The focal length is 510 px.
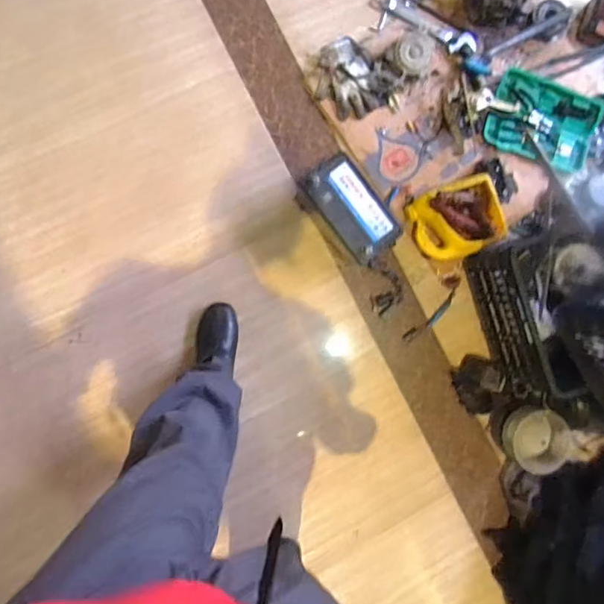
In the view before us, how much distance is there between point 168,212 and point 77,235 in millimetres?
219

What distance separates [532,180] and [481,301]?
0.348 meters

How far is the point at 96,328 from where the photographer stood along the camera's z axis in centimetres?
129.3

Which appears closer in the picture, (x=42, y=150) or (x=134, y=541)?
(x=134, y=541)

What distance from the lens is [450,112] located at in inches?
49.94

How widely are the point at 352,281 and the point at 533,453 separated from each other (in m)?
0.636

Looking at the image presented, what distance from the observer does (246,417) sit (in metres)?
1.351

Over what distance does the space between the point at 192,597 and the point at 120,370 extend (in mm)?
892

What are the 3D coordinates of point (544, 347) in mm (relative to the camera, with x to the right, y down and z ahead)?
(535, 98, 1096)

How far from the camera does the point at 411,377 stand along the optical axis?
4.475 ft

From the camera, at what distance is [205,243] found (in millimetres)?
1306

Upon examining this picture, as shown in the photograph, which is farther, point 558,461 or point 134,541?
point 558,461

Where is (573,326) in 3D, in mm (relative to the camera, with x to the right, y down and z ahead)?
(578, 51, 1051)

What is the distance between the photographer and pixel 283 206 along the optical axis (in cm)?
129.9

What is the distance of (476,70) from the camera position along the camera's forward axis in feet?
4.161

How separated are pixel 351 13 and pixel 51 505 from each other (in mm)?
1451

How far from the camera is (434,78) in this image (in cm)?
128.0

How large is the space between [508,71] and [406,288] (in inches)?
24.88

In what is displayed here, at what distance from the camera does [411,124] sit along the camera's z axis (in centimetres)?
128.6

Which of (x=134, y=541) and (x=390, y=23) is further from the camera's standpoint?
(x=390, y=23)

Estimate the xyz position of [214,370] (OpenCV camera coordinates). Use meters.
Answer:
(-0.187, 0.146, 1.131)
